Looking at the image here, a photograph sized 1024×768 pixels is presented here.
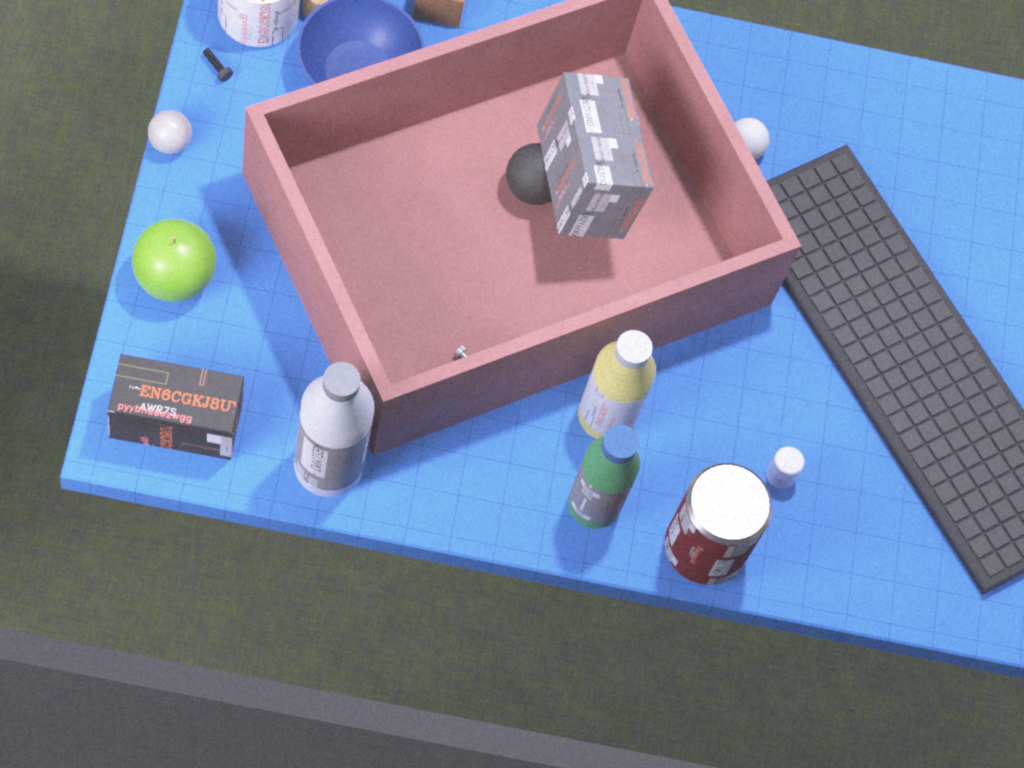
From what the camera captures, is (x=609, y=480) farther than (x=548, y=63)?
No

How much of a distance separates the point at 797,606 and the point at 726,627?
89.9 cm

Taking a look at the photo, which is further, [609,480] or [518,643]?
[518,643]

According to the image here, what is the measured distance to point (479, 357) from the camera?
6.873ft

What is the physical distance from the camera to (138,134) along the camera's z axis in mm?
3234

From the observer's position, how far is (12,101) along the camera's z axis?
3.231 metres

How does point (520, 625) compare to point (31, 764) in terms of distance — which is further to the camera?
point (520, 625)

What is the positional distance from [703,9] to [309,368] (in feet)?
4.559

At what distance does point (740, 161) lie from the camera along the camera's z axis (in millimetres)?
2205

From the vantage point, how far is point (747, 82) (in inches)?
93.65

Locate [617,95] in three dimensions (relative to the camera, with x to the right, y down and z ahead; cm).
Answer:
(9.4, -25.7, 221.3)

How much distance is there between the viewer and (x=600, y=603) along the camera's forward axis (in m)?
3.054

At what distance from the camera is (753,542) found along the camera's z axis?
6.833 feet

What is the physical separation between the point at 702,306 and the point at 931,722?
1.028 meters

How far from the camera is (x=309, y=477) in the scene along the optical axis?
212.9 cm

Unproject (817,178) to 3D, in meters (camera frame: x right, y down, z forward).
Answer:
(0.286, -0.192, 2.326)

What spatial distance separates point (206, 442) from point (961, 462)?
2.206 feet
